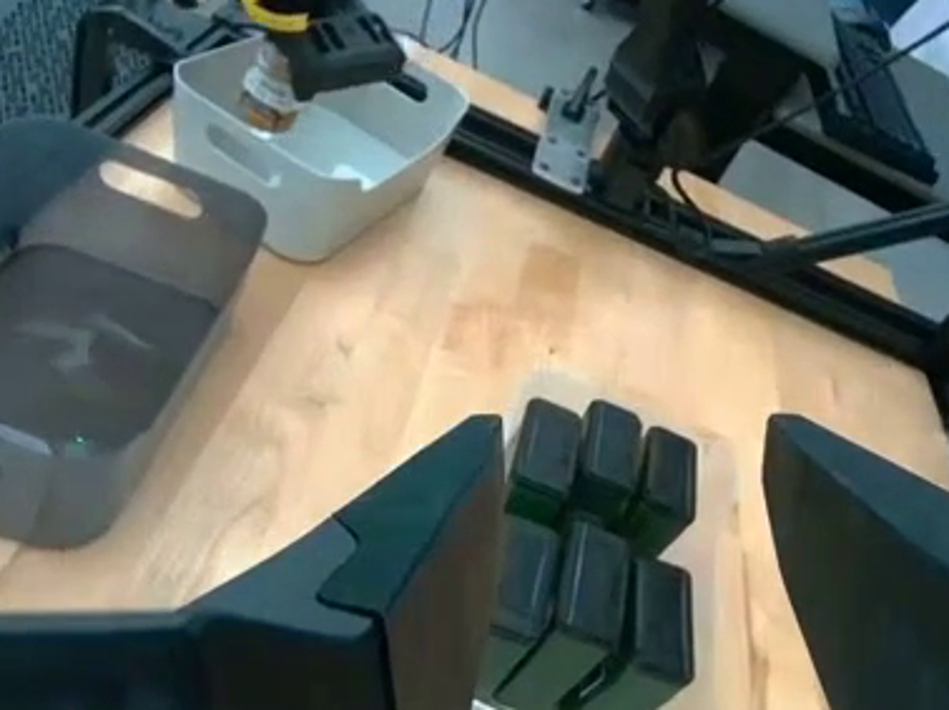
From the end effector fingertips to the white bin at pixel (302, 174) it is 0.434m.
